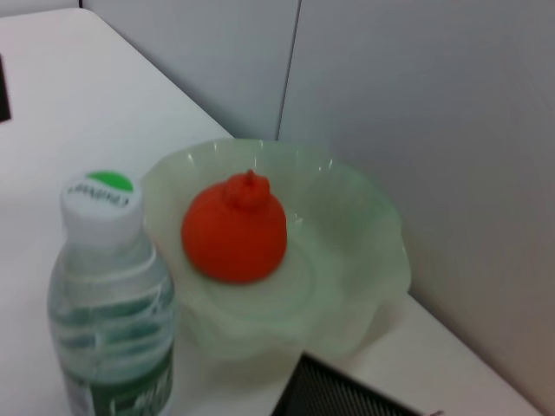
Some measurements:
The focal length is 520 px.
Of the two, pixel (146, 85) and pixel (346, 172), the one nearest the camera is pixel (346, 172).
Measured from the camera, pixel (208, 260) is 15 in away.
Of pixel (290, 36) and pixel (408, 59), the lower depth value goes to pixel (408, 59).
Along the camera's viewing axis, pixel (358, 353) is 15 in out.
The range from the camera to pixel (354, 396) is 10 in.
